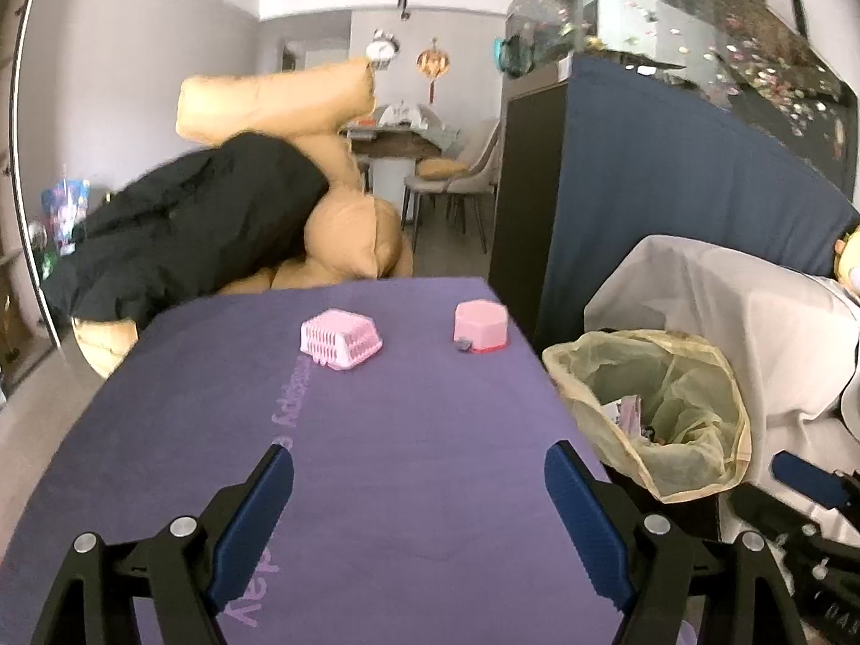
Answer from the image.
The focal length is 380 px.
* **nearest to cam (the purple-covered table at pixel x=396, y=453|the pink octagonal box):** purple-covered table
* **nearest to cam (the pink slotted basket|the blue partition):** pink slotted basket
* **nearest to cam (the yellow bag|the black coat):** yellow bag
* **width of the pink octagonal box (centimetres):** 6
